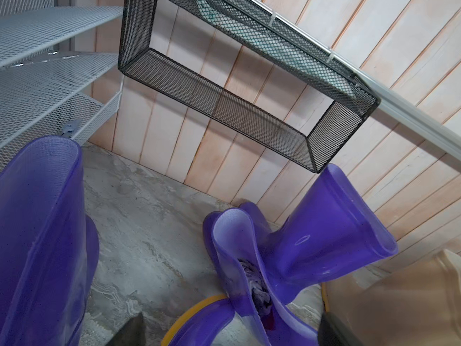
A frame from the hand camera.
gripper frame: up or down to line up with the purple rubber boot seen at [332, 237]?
down
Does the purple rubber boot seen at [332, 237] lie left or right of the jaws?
right
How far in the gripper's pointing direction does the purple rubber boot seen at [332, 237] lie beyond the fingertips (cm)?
23.8 centimetres
